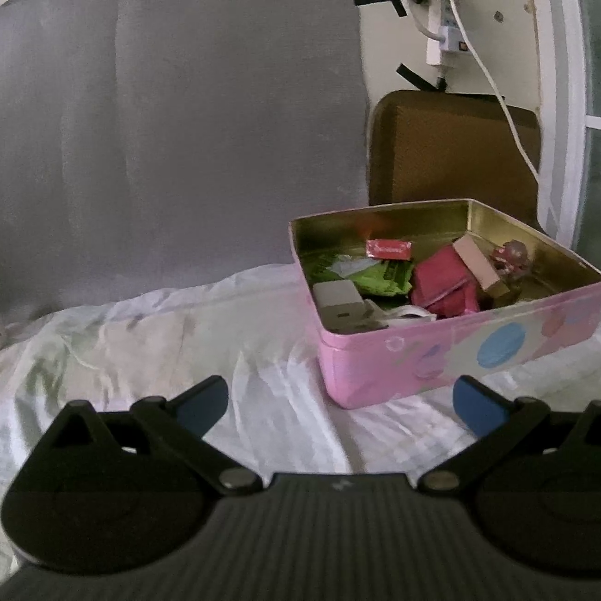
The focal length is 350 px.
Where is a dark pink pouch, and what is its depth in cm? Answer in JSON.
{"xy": [444, 282], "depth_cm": 34.6}
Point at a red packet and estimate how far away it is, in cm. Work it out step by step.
Position in the image: (388, 248)
Endpoints: (366, 248), (411, 250)
Span in pixels = √((411 - 366)² + (250 - 248)²) = 45 px
True span ≈ 5.5 cm
Depth = focal length · true span / span in pixels = 350 · 5.5 / 45 = 42.8 cm
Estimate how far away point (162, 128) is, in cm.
38.7
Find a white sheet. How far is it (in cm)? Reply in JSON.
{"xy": [208, 333], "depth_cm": 35.4}
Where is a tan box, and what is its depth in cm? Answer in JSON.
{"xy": [478, 263], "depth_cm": 34.0}
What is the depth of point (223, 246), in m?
0.488
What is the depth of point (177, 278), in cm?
48.7
